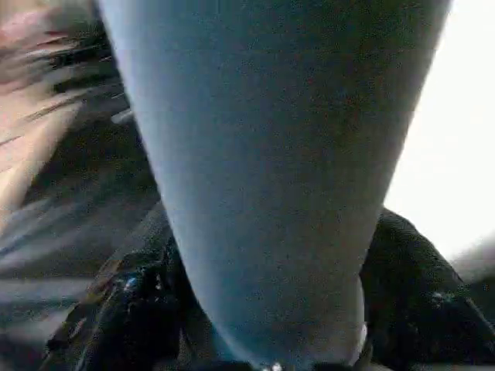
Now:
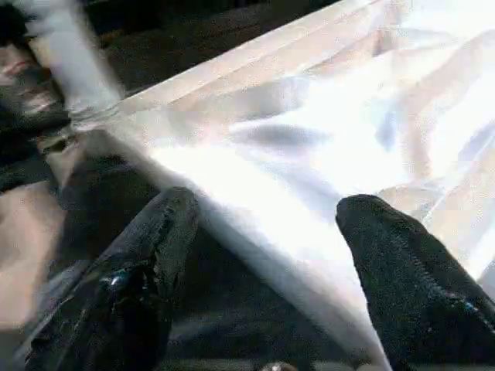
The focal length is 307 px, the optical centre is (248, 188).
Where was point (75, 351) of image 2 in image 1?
on the gripper
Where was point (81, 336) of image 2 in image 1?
on the gripper
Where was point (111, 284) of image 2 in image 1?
on the gripper
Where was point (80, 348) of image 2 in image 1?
on the gripper
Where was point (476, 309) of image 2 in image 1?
on the gripper
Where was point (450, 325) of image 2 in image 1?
on the gripper
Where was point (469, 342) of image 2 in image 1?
on the gripper
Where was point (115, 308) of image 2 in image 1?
on the gripper
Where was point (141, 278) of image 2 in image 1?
on the gripper
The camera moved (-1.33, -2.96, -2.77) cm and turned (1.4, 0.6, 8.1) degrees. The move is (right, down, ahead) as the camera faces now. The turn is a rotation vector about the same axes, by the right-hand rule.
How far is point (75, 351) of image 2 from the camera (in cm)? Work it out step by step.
Match in image 1: it moves with the camera, so can't triangulate
Depth by eye ~ 5.4 cm
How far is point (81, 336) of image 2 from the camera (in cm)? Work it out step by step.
Match in image 1: it moves with the camera, so can't triangulate
Depth by eye ~ 5.6 cm
